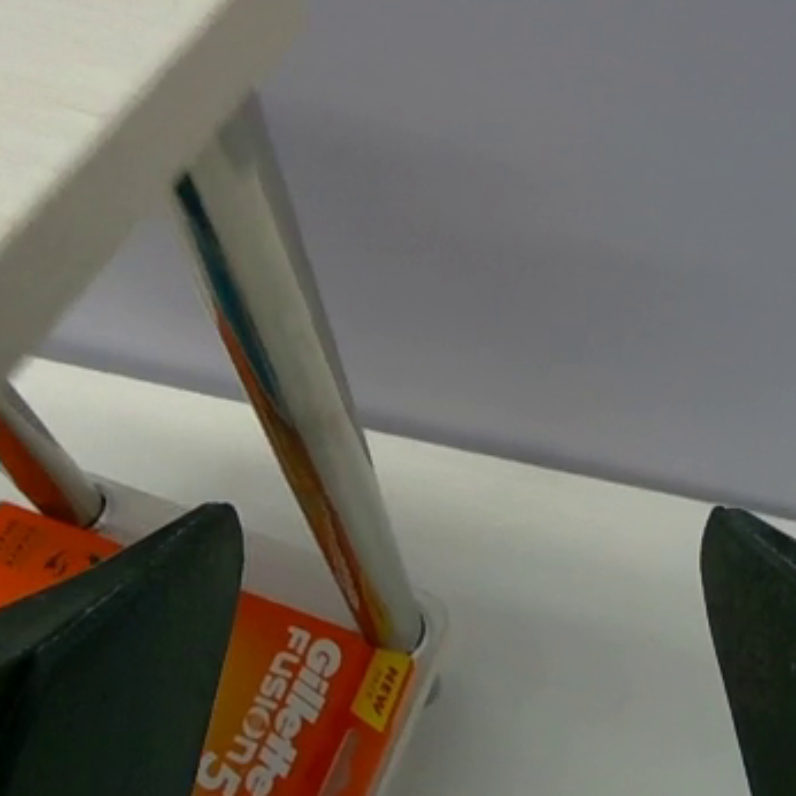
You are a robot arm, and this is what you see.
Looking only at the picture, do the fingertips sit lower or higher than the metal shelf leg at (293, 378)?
Lower

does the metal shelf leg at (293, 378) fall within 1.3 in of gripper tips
No

